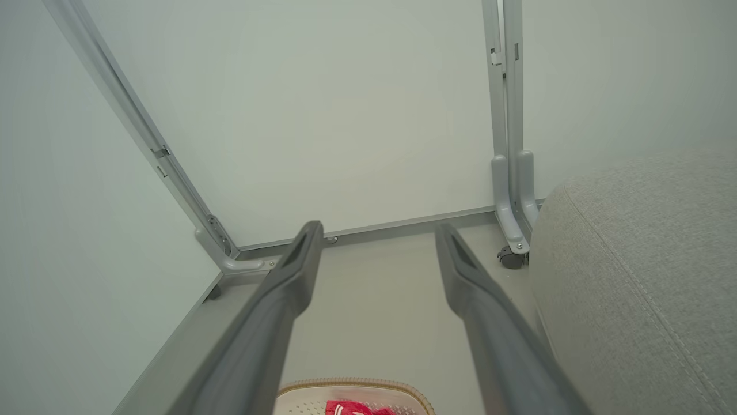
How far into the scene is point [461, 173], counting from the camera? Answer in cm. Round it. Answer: The depth is 80 centimetres.
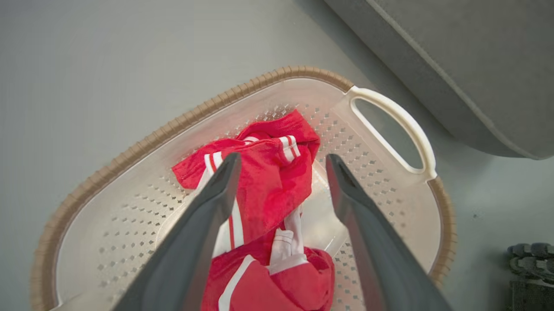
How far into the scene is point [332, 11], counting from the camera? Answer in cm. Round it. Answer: The depth is 47 centimetres.
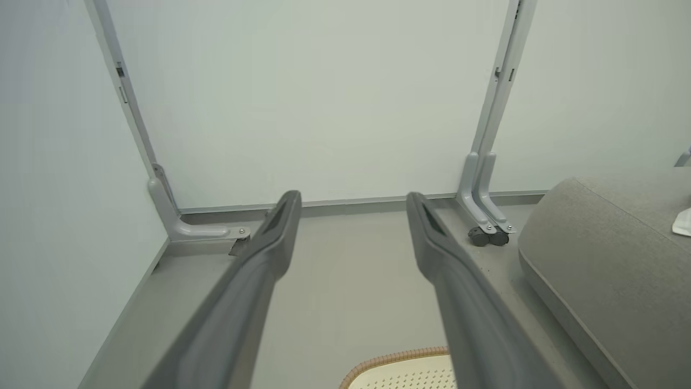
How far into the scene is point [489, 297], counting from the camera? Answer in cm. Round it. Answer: The depth is 7 centimetres.
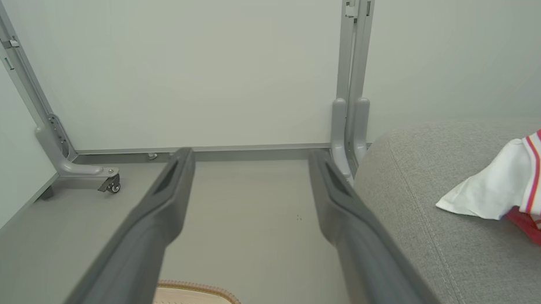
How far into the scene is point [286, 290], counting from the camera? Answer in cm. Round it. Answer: The depth is 64 centimetres.
